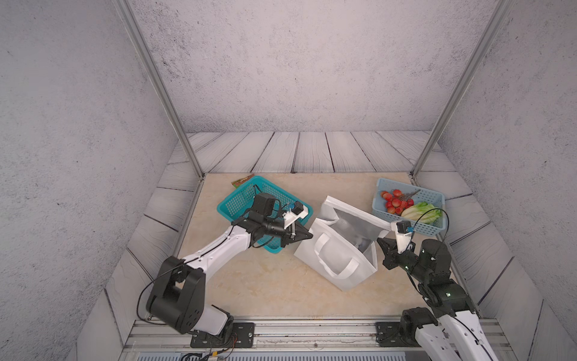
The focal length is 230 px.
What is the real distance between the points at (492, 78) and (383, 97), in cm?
35.4
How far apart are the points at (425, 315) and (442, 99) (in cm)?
84.0
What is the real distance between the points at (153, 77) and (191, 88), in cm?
13.3
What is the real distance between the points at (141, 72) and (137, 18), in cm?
16.2
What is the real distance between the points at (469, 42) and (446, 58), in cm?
7.6
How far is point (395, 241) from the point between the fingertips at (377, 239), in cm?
10.7
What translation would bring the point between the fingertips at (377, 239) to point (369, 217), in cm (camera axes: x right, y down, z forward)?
-4.4, -8.0, -5.6
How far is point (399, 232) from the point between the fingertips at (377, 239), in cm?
12.1
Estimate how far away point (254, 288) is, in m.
0.852
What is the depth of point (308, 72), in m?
0.880
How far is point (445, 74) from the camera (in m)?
0.885
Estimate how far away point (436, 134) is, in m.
1.056
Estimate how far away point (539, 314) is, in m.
0.638
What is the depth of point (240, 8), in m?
0.733
